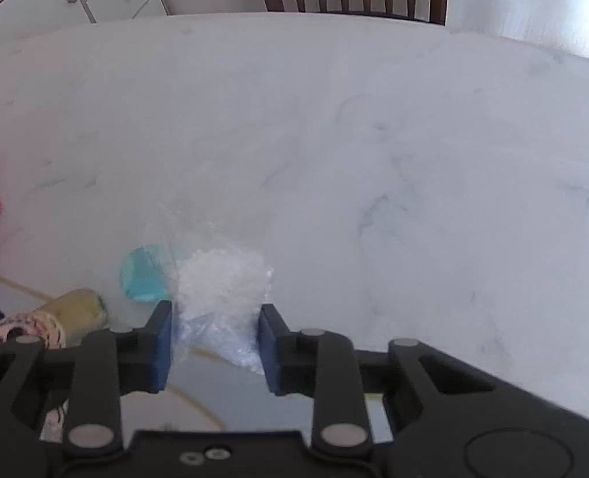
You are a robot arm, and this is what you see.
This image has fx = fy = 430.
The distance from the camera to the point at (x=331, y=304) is 0.213 m.
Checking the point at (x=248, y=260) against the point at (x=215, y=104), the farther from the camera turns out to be the point at (x=215, y=104).
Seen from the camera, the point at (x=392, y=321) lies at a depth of 0.204 m.
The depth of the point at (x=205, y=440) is 0.058 m.
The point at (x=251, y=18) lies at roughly 0.360 m from the camera.
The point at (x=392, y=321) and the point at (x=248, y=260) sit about 0.094 m from each other.
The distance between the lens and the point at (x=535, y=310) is 0.195 m.
